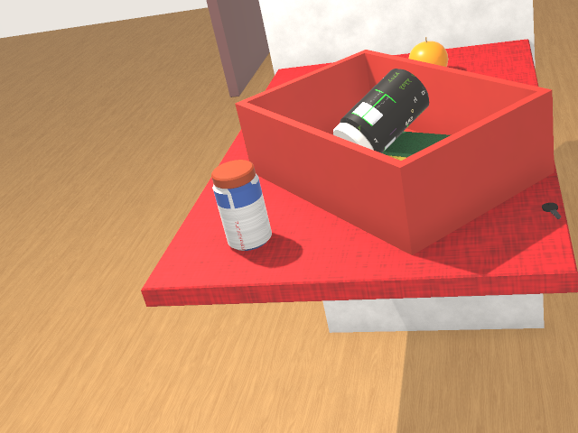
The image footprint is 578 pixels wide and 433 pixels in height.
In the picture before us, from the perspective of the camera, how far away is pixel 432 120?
3.797 ft

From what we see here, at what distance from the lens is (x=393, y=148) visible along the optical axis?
1.078m

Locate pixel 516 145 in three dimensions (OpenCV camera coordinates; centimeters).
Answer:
(29.0, -9.0, 94.5)

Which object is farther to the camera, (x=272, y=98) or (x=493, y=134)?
(x=272, y=98)

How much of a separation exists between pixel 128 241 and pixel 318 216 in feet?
5.749

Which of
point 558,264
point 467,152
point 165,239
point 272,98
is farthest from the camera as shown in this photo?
point 165,239

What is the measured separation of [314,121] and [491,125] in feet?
1.228

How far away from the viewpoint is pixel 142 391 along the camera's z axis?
1.937 m

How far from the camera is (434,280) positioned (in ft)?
2.807

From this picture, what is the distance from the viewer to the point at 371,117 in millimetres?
1026

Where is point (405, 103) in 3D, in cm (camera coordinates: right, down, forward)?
(16.4, -15.8, 103.7)

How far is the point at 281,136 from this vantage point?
1.056 metres

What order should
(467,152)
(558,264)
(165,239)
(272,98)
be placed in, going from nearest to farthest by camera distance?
(558,264), (467,152), (272,98), (165,239)

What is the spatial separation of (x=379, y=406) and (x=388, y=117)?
90.6 centimetres

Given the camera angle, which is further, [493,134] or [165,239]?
[165,239]

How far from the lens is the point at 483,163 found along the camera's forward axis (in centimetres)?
92.1

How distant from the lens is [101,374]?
2.029 m

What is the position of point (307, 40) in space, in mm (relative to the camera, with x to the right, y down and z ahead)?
(40, -377, 1588)

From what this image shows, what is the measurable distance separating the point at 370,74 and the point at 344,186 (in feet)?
1.132

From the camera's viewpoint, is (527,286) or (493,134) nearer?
(527,286)

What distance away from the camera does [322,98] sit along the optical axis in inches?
47.70

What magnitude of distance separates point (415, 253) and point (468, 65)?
65.1cm

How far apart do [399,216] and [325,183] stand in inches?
5.96
